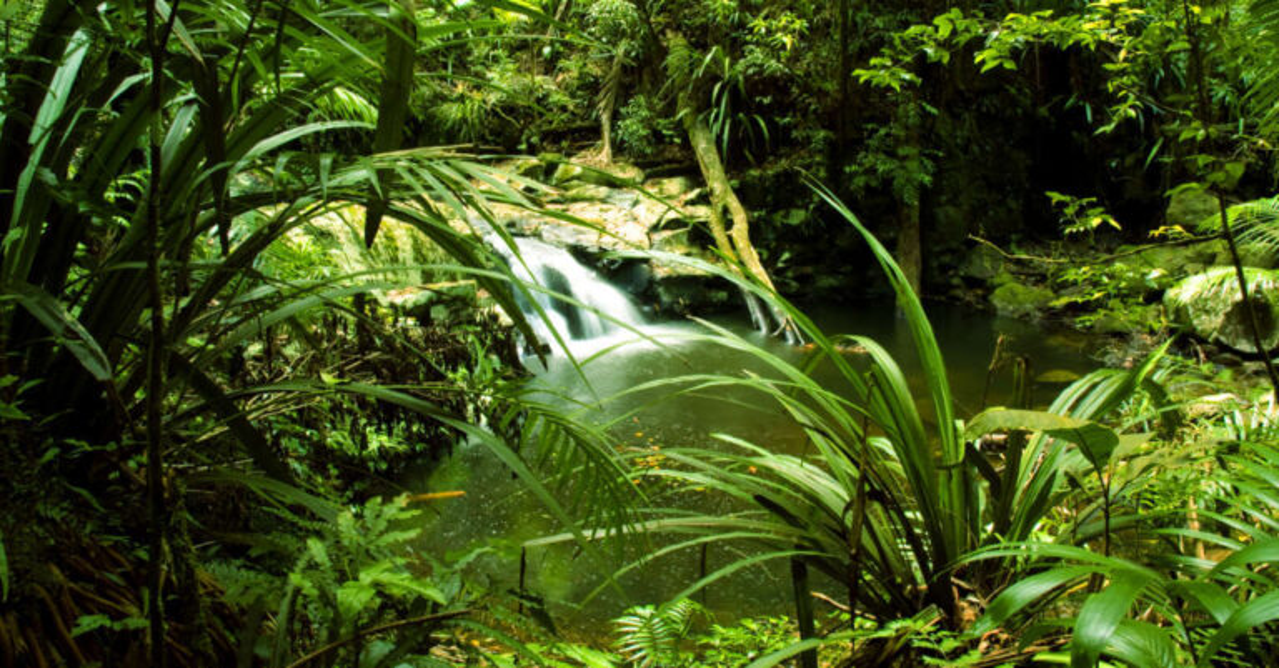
From where this photo was taken, how far away is the broad green leaf at <1051, 427>?
Answer:
The camera is separated from the broad green leaf at <1051, 427> by 1.45 meters.
